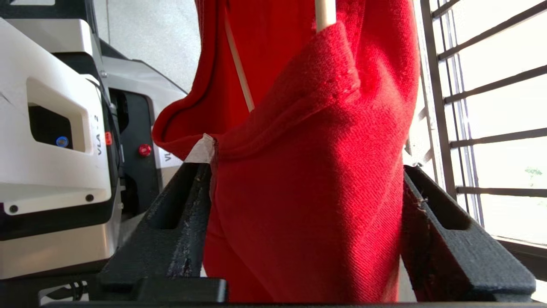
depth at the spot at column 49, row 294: 41.9 cm
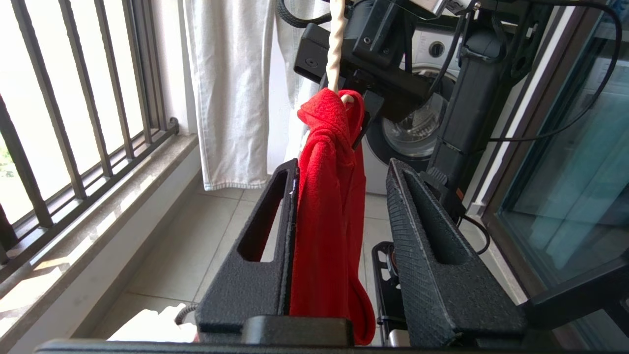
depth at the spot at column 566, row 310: 29.3 cm
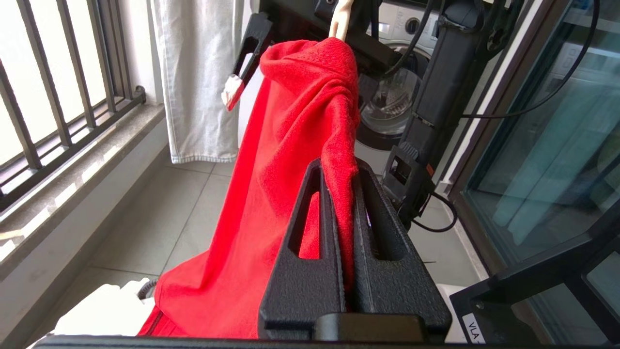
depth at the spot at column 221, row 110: 85.7 cm
